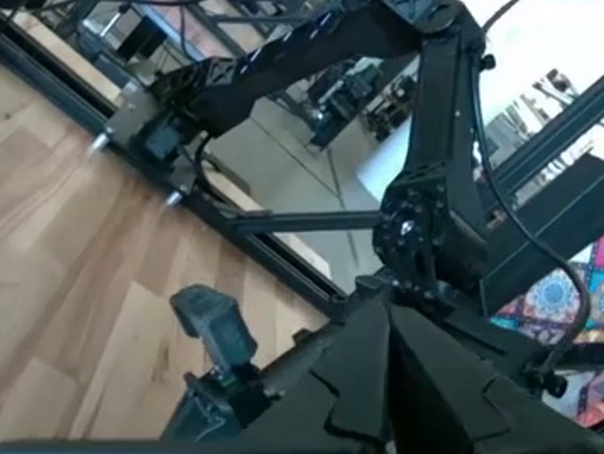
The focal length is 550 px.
[request] the depth at the point at (334, 356) (inches)? Tell me briefly.
[reply] 3.1 in or so.
[request] What's the distance between the point at (599, 409) and the point at (425, 248) (inches)? Tell me briefly.
[reply] About 77.2 in.
[request] For my depth test, please say which of the point at (104, 138) and the point at (153, 382) is the farther object. Answer in a sentence.
[reply] The point at (104, 138) is deeper.
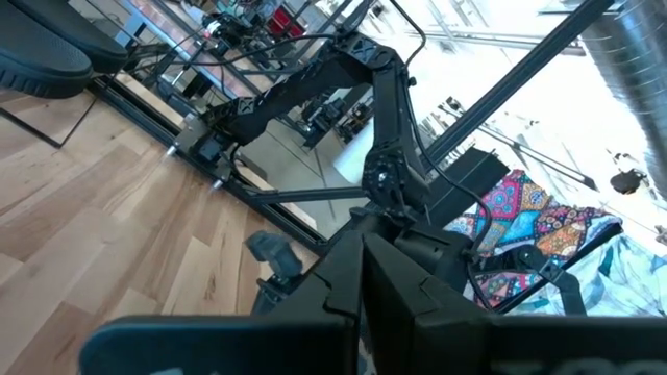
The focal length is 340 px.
[request] the depth at the point at (434, 55) (inches)? Tell me briefly.
[reply] 177.4 in or so.
[request] What's the distance between the point at (357, 238) and the point at (643, 102) (inches)? Tell me briefly.
[reply] About 131.0 in.
[request] For my depth test, please say which of the point at (644, 83) and the point at (106, 86) is the farther object. Answer in a sentence.
[reply] The point at (644, 83) is deeper.
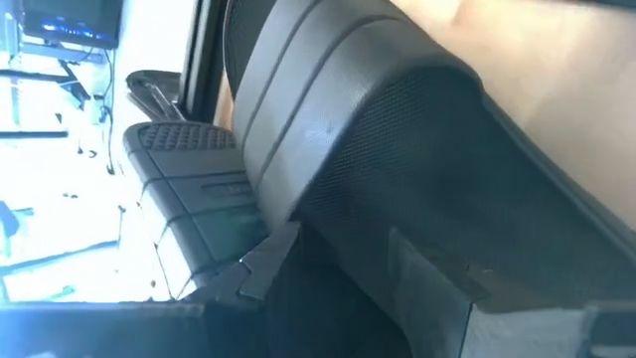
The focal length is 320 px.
[request] the depth at the point at (412, 287) (inches)? Tell me briefly.
[reply] 3.2 in or so.
[request] What's the distance between the point at (596, 81) and the point at (39, 94) (inches)? Tell me briefly.
[reply] About 146.2 in.
[request] For my depth test, please say which of the point at (553, 196) and the point at (73, 86) is the farther object. Answer in a sentence.
[reply] The point at (73, 86) is deeper.
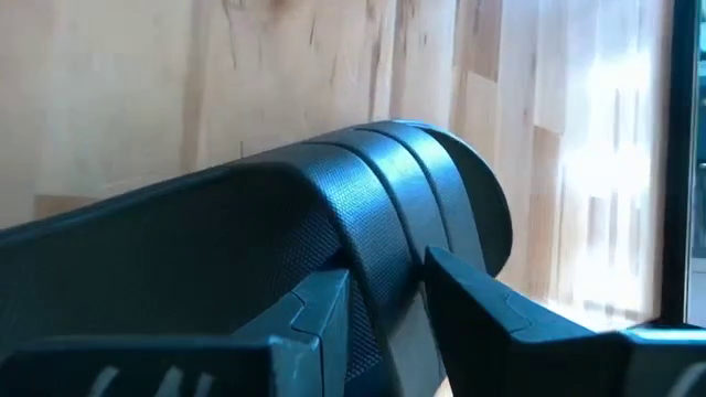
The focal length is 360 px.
[request] the depth at the point at (41, 136) (inches)? Tell me briefly.
[reply] 4.2 in or so.
[request] What's the distance between the point at (482, 339) and the point at (41, 136) (inches)? Tell me briefly.
[reply] About 5.3 in.
[request] For my depth test, please say which of the point at (323, 124) and the point at (482, 339) is the farther object. Answer in a sentence.
[reply] The point at (323, 124) is deeper.
